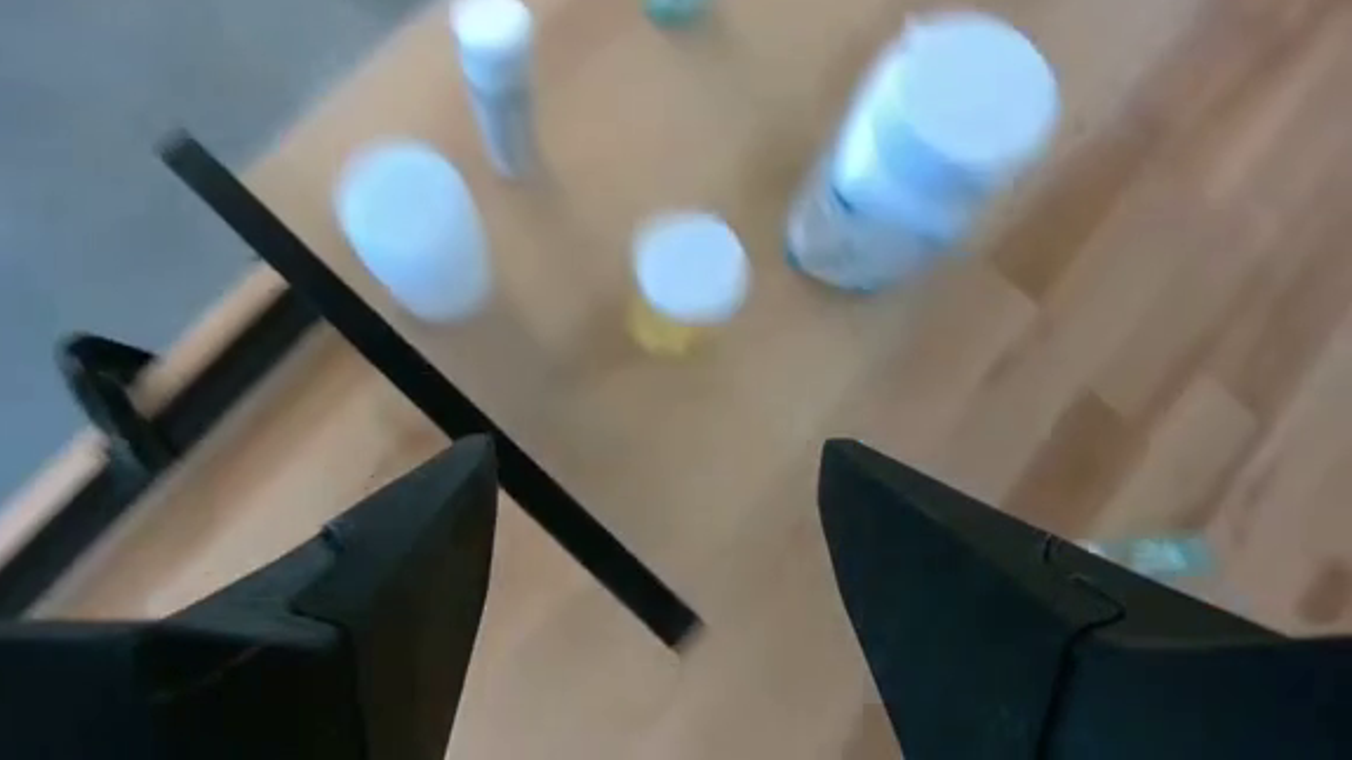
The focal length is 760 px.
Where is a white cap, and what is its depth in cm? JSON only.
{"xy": [690, 255], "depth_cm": 18.5}
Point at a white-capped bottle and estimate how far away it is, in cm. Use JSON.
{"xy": [953, 116], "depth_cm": 17.2}
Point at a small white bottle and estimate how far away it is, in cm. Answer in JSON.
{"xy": [492, 17], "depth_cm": 18.4}
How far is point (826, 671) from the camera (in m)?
0.362
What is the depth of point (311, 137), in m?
0.252
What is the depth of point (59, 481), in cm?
34.8
